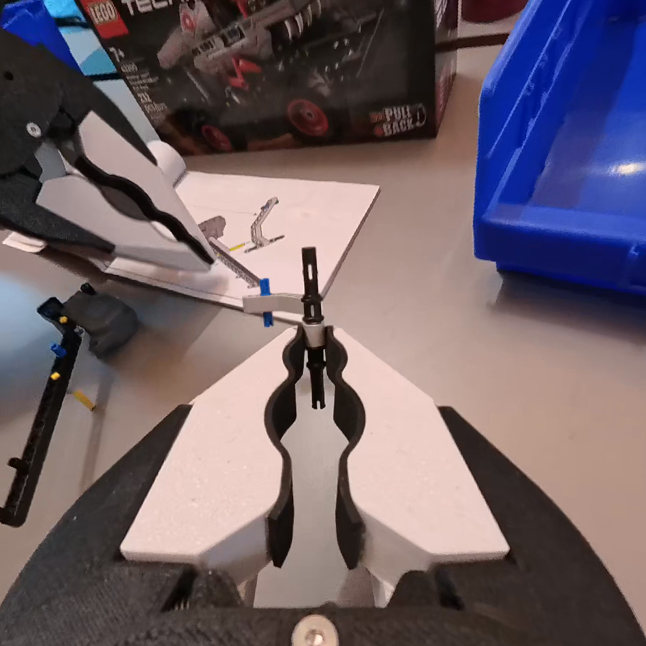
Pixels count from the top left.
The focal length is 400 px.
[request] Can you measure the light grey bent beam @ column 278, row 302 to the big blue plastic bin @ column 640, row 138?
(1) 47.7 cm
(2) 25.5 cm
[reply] (2) 25.5 cm
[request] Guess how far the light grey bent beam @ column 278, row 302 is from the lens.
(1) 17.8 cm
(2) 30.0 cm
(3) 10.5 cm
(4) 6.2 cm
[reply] (1) 17.8 cm
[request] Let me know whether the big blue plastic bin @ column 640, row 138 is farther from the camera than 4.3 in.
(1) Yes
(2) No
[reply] (1) Yes
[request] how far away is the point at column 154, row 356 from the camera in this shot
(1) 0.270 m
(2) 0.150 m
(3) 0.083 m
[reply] (1) 0.270 m
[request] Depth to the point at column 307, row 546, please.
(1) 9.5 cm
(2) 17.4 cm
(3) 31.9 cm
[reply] (2) 17.4 cm
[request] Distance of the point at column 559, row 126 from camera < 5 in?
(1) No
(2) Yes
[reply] (1) No
